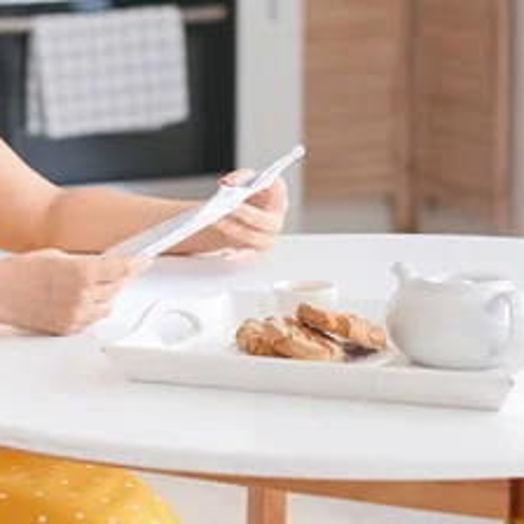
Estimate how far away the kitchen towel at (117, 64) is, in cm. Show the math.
Edge pixels: (26, 72), (187, 72)
True size ≈ 32.7 cm
Size in the image = 187 − 26 = 161 px
Focal length ≈ 2350 px
Distance = focal length × true size ÷ size in the image = 2350 × 32.7 ÷ 161 = 477.3 cm
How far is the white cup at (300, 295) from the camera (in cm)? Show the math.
Edge pixels: (272, 300), (338, 291)
True size ≈ 6.0 cm
Size in the image = √((338 − 272)² + (300 − 291)²) = 67 px
Distance = focal length × true size ÷ size in the image = 2350 × 6.0 ÷ 67 = 210.4 cm
